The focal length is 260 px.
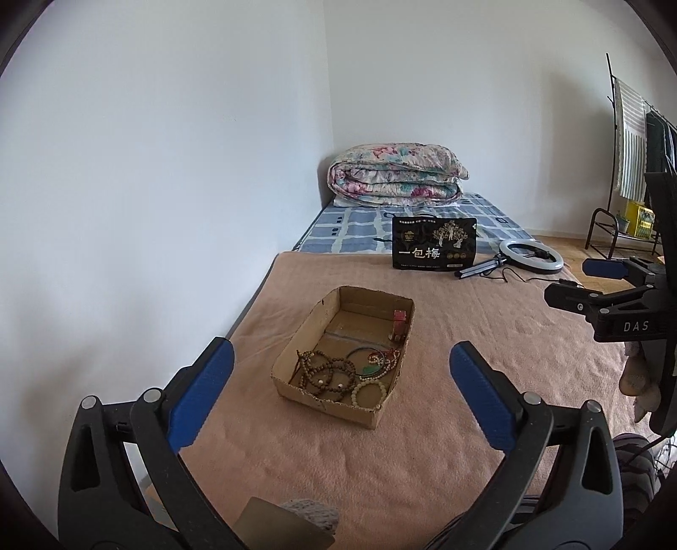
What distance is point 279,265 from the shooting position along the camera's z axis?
0.752 meters

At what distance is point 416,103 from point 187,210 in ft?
5.407

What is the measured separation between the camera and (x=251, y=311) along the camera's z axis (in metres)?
0.574

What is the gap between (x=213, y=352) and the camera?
3.85 inches

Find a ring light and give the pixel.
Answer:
(531,256)

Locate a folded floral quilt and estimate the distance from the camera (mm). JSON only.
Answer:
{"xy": [396, 176], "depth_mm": 1267}

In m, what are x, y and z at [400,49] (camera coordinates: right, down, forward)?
(0.415, -1.467, 1.268)

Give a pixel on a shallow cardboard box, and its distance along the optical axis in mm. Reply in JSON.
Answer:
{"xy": [296, 339], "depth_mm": 422}

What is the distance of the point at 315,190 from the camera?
4.037 ft

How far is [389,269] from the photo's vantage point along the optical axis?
2.367 feet

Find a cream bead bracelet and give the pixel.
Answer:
(369, 394)

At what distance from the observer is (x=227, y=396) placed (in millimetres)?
370

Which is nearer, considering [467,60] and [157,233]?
[157,233]

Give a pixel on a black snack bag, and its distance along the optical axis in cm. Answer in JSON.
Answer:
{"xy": [434, 250], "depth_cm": 67.2}

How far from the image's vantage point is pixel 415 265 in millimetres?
699

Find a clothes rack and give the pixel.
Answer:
(612,148)

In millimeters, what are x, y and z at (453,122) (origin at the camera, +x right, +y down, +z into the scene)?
(783, -984, 1468)

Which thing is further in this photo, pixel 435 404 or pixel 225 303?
pixel 225 303

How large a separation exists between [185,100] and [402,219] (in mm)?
576

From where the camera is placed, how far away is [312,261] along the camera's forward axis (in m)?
0.781

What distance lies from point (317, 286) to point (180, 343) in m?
0.371

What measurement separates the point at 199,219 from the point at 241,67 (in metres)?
0.418

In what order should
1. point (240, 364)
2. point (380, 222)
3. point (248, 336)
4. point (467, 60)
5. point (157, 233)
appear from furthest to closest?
point (467, 60) > point (380, 222) > point (248, 336) > point (240, 364) > point (157, 233)
